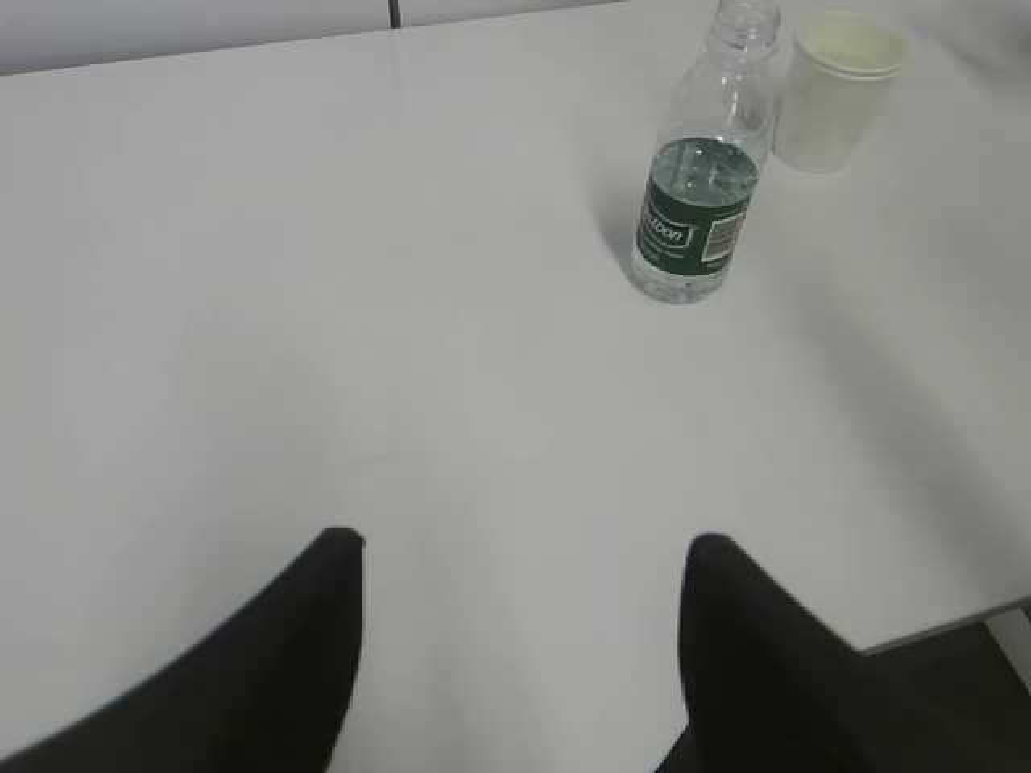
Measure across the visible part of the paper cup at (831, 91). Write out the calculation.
True size: about 5.9 cm
Edge pixels: (792, 72), (874, 113)
Size in the image = sqrt((874 - 792)^2 + (113 - 72)^2) = 92 px
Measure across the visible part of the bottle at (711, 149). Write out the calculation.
True size: about 5.4 cm
Edge pixels: (659, 132), (760, 166)
Size in the image = sqrt((760 - 659)^2 + (166 - 132)^2) = 107 px
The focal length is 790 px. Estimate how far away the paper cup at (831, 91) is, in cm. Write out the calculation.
Distance = focal length * true size / size in the image = 790 * 5.9 / 92 = 50.7 cm
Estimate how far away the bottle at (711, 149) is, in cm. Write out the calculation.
Distance = focal length * true size / size in the image = 790 * 5.4 / 107 = 39.9 cm
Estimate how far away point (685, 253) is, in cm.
43.2
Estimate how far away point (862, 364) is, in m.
0.45
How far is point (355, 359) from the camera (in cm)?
44.1
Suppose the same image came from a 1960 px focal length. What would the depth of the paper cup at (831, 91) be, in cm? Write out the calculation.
Distance = focal length * true size / size in the image = 1960 * 5.9 / 92 = 125.7 cm
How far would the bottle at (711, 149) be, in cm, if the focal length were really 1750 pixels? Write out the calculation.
Distance = focal length * true size / size in the image = 1750 * 5.4 / 107 = 88.3 cm
